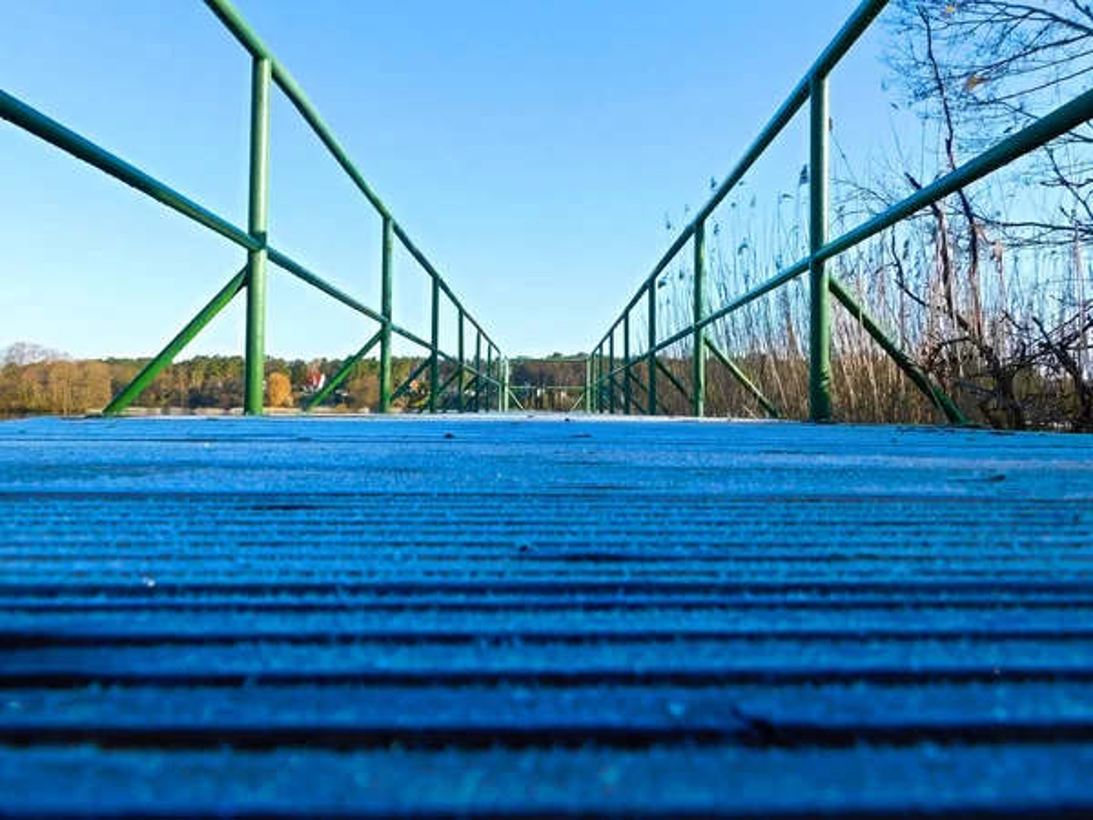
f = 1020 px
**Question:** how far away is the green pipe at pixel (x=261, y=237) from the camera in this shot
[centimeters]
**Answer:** about 300 cm

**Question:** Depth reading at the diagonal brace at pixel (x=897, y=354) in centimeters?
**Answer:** about 305 cm

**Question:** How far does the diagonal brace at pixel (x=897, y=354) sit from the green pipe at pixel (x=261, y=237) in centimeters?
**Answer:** about 192 cm

